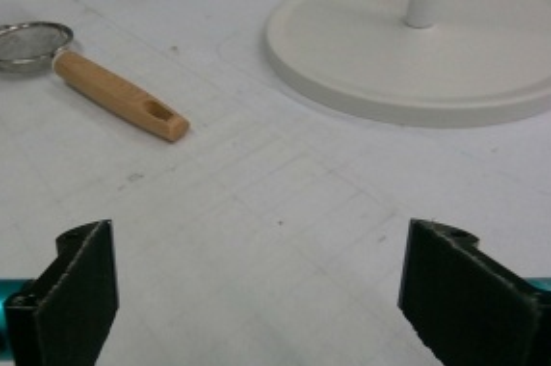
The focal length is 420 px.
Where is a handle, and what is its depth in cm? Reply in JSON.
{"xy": [112, 91], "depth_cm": 25.4}
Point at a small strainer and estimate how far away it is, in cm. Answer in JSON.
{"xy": [27, 47], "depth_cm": 34.3}
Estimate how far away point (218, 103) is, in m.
0.264
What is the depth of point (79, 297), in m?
0.082
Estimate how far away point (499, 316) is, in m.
0.073
